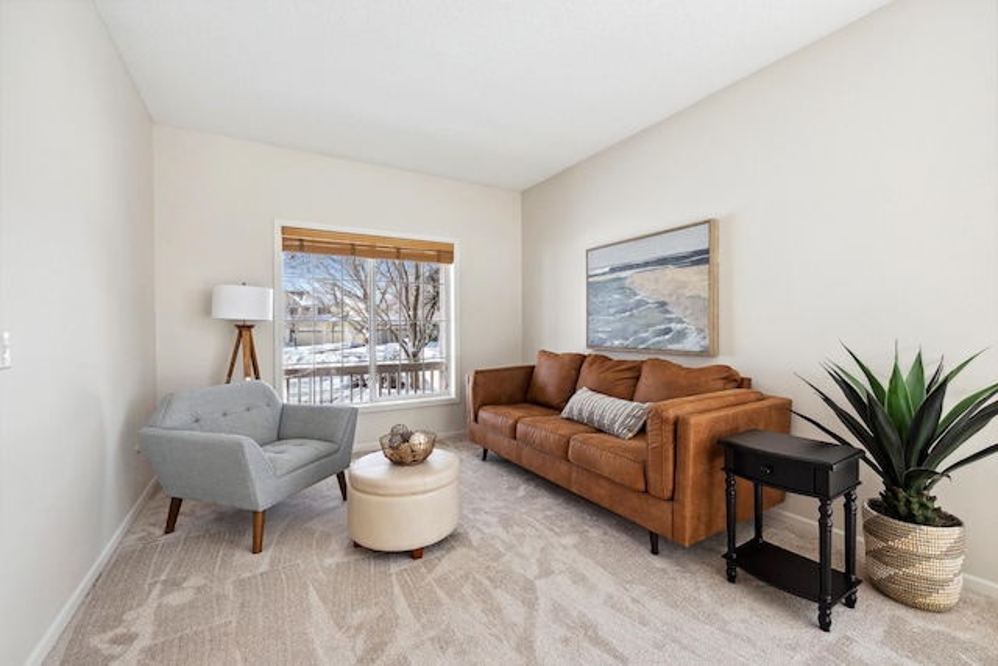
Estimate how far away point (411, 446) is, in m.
2.327
